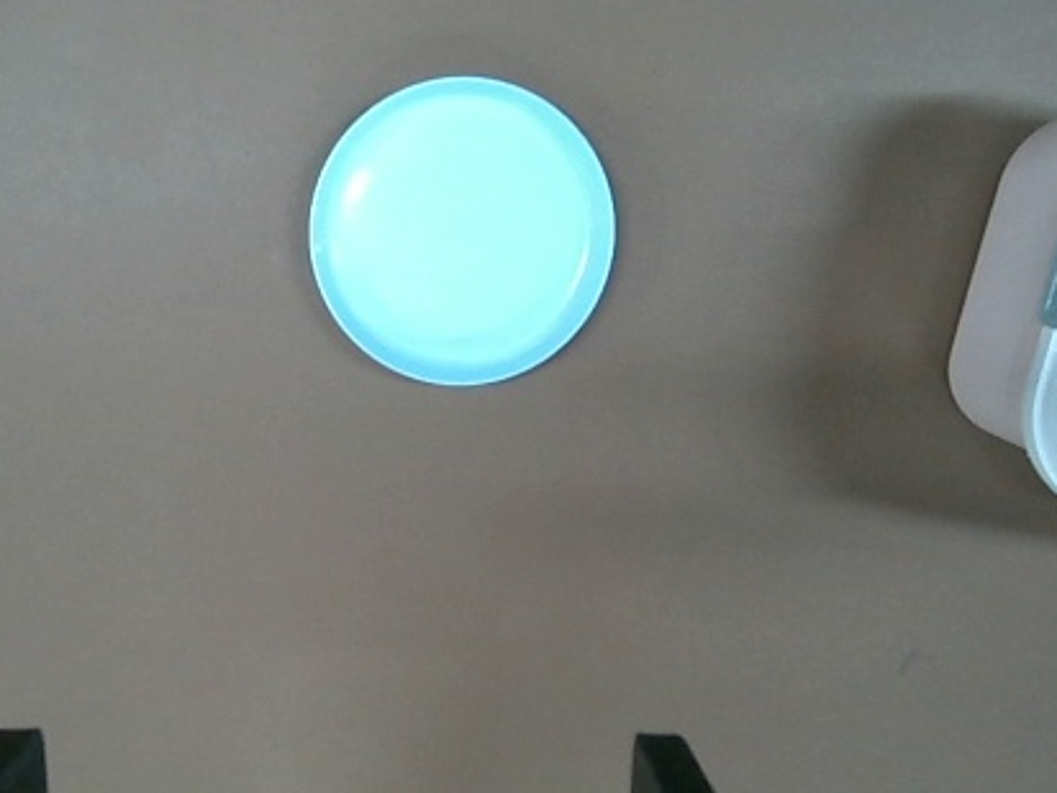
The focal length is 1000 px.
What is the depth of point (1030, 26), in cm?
58.8
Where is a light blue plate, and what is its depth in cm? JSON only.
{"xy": [463, 209], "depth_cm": 61.4}
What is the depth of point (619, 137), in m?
0.609
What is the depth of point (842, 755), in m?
0.675
